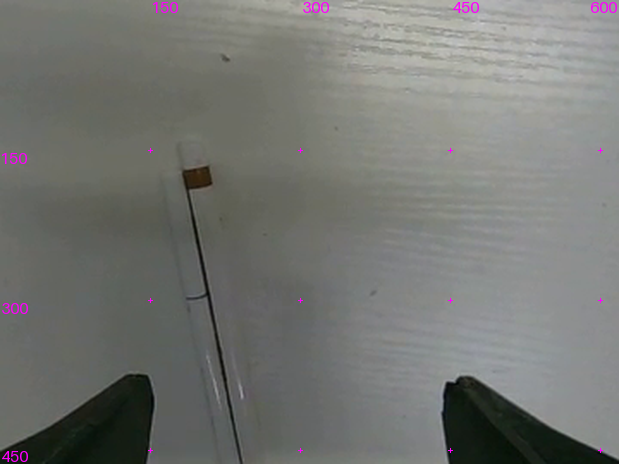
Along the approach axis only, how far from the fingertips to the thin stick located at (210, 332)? about 52 mm
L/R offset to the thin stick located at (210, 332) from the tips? left: 28 mm
